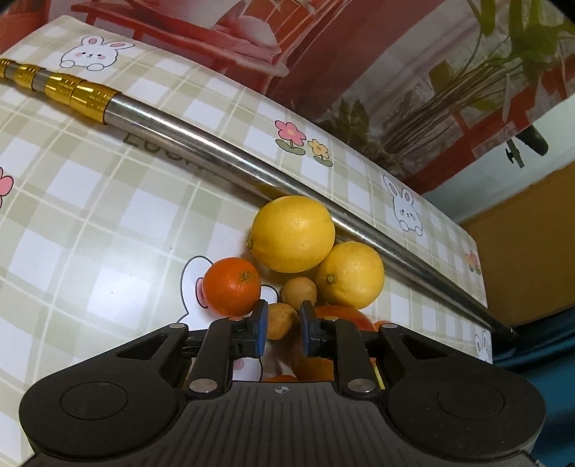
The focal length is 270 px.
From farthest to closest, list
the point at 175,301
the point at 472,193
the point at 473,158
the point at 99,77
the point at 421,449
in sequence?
1. the point at 472,193
2. the point at 473,158
3. the point at 99,77
4. the point at 175,301
5. the point at 421,449

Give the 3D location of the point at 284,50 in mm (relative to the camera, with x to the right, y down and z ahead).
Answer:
(4, -341, 388)

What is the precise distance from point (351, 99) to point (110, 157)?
1.516ft

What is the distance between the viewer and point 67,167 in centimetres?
14.5

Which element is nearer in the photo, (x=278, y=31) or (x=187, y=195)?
(x=187, y=195)

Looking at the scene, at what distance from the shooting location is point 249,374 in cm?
16.8

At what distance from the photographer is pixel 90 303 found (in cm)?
13.1

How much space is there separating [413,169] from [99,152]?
64.8cm

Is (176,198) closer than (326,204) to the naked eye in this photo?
Yes

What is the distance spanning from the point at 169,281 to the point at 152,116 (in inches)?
4.88

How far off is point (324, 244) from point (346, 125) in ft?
1.440

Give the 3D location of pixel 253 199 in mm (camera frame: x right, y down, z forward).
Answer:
(-25, -37, 224)

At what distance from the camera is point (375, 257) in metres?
0.202

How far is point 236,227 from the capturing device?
0.206 metres

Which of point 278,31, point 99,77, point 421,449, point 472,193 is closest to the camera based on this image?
point 421,449

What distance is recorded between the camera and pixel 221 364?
72 millimetres

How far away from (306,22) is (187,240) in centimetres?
40.9

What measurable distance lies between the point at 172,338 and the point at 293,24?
18.70 inches

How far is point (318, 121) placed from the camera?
52.7 centimetres

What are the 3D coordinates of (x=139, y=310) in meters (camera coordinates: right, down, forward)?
(-0.088, 0.042, 0.147)

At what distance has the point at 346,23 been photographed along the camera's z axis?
1.071 ft

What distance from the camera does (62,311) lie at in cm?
11.8

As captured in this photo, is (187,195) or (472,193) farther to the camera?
(472,193)
